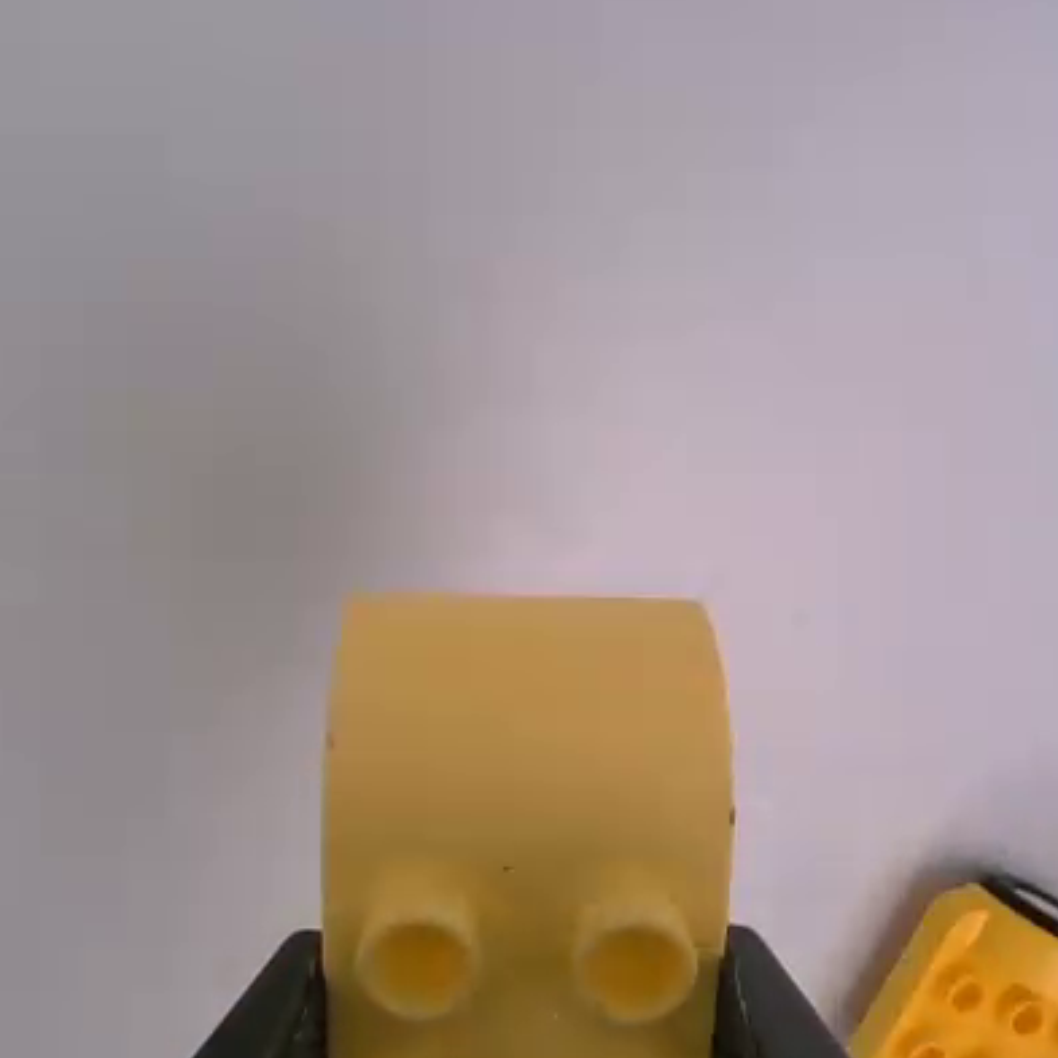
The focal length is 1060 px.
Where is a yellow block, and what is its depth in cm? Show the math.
Location: (529, 803)
Edges: (323, 897), (724, 903)
Apparent size = sqrt((724 - 323)^2 + (903 - 897)^2) = 401 px
True size: about 3.2 cm
Depth = focal length * true size / apparent size = 1060 * 3.2 / 401 = 8.5 cm
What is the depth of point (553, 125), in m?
0.19
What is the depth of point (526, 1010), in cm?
8.6
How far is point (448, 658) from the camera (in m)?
0.09
